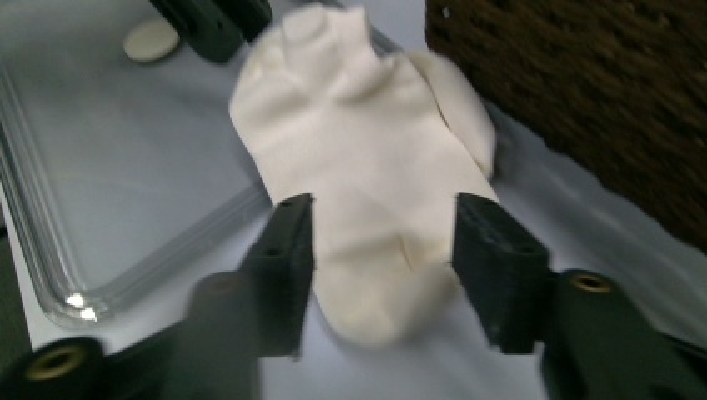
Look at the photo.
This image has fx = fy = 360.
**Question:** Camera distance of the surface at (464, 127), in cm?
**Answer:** I'd say 13.7 centimeters.

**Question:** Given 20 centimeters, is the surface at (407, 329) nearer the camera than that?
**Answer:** yes

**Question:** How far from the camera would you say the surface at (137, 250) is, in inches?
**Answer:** I'd estimate 6.2 inches.

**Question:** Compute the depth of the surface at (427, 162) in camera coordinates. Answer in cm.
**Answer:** Approximately 13.4 centimeters.

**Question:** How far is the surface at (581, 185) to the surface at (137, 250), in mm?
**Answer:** About 191 millimeters, straight-line.

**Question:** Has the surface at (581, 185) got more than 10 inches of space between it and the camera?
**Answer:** no

